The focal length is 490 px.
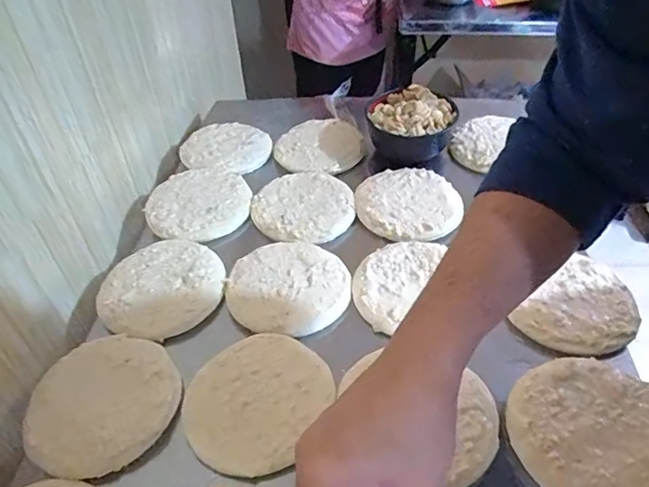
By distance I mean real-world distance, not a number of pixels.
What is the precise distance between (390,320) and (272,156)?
39.2 centimetres

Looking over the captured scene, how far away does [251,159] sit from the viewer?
0.796 meters

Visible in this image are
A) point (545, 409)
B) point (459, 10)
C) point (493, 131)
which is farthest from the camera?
point (459, 10)

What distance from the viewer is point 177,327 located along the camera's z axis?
55.8cm

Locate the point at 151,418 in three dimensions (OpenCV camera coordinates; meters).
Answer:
(-0.165, 0.167, 0.468)

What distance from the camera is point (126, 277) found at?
59.9cm

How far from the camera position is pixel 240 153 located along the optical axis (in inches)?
31.36

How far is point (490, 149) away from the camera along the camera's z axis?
30.50 inches

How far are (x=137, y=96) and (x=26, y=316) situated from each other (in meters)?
0.395

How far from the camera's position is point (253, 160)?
799 millimetres

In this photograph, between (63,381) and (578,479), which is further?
(63,381)

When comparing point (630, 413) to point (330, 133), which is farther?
point (330, 133)

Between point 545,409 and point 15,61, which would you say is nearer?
point 545,409

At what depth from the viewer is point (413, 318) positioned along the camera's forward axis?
0.299 m

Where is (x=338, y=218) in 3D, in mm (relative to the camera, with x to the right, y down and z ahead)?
(19, -35, 683)

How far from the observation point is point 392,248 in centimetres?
63.8

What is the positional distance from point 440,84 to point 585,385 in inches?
65.38

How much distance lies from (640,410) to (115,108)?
746mm

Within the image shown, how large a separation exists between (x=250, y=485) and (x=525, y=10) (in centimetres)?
137.4

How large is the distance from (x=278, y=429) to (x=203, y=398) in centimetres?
8.6

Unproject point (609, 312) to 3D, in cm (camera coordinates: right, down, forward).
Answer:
(31.2, 7.5, 53.7)

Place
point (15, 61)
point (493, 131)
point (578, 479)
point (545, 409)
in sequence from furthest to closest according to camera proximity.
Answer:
point (493, 131) → point (15, 61) → point (545, 409) → point (578, 479)

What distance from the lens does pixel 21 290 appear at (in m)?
0.524
